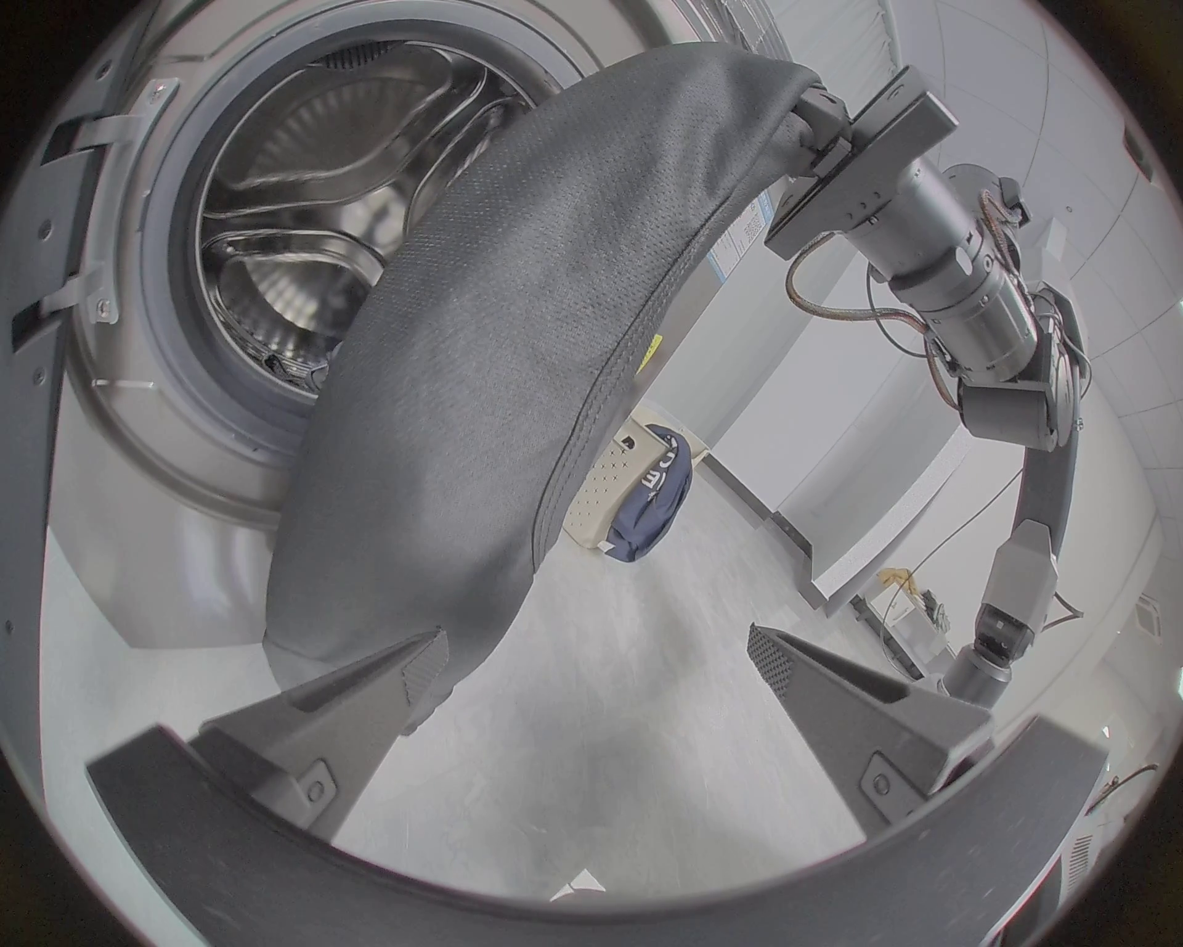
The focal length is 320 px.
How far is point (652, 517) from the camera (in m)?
0.677
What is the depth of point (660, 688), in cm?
58.6
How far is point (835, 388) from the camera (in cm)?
191.6
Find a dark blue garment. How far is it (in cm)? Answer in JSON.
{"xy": [647, 514], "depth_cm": 67.8}
